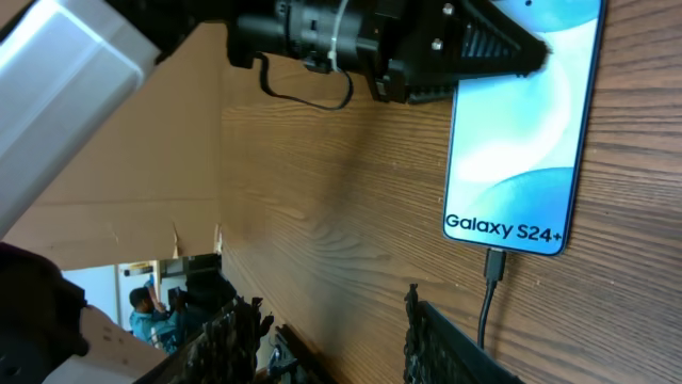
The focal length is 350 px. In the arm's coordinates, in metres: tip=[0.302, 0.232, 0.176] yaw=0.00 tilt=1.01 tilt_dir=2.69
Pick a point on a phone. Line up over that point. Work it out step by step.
Phone: at (519, 115)
Where the gripper would land: (600, 240)
Gap right in the picture: about -0.042 m
Gap up in the picture: about 0.077 m
Picture right, in the arm's axes = (cos(yaw), sin(yaw)) = (cos(0.00), sin(0.00)) = (1.000, 0.000)
Picture up, in the arm's axes = (-sin(yaw), cos(yaw)) = (0.000, 1.000)
Move = gap right * picture right + gap up * picture up = -0.042 * (1.000, 0.000) + 0.077 * (0.000, 1.000) = (-0.042, 0.077) m
New position = tip + move = (0.302, 0.232) + (-0.042, 0.077) = (0.260, 0.309) m
Distance to move = sqrt((-0.042)^2 + 0.077^2) = 0.088 m
Lined up already (within 0.02 m)? 0.088 >= 0.02, so no
